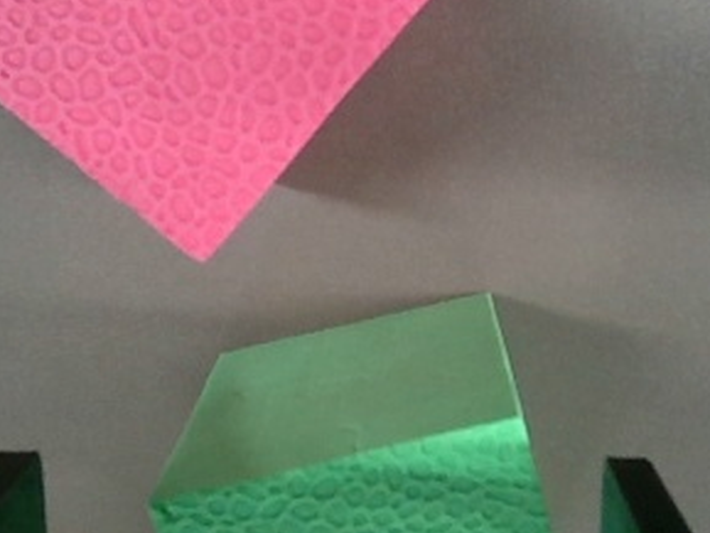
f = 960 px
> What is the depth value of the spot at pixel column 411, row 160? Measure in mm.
196
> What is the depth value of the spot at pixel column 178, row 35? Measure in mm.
131
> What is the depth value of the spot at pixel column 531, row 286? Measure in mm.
202
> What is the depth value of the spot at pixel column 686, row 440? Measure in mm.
210
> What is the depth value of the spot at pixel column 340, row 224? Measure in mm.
201
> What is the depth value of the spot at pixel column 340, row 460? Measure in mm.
147
